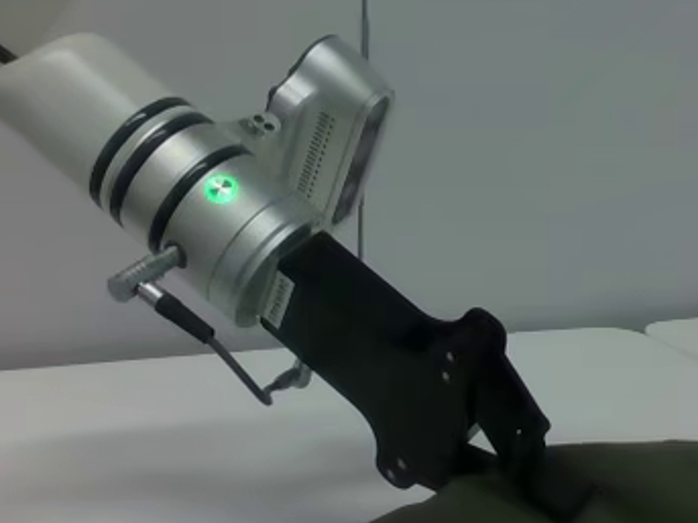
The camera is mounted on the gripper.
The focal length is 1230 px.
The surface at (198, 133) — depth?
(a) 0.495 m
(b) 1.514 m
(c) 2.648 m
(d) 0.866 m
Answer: a
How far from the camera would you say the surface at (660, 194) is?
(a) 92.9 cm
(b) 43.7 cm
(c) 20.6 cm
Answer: a
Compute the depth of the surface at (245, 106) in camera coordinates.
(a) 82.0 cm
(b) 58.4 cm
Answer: a
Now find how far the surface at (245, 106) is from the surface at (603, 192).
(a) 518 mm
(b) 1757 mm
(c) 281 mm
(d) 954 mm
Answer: c
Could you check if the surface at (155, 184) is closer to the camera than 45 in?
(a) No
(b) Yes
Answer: b
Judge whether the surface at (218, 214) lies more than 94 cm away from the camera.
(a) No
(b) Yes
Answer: a
